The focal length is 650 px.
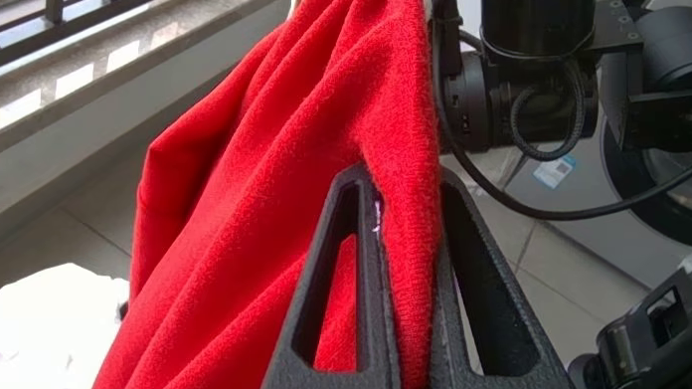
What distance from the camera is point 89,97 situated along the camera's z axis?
42.65 inches

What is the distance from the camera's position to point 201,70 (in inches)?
56.60

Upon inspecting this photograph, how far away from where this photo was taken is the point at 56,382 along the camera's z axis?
639mm

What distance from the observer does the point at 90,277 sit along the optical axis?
2.321 ft

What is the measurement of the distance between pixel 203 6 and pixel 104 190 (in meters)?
0.431

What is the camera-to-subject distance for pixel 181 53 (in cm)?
132.1

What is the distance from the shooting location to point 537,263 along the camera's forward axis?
63.72 inches

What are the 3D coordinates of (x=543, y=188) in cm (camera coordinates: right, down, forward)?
(50.3, -1.4, 165.5)

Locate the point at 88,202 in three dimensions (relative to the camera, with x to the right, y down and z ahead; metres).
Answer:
(-0.503, 0.016, 1.252)

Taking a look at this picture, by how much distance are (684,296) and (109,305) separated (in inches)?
21.67

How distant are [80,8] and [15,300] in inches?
24.07

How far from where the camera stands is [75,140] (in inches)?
45.49

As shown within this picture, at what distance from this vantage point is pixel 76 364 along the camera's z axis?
2.154 feet

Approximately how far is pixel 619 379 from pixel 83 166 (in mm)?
1018

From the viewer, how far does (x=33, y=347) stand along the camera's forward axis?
0.649m

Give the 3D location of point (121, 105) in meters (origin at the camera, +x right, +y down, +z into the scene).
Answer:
(-0.428, -0.168, 1.226)
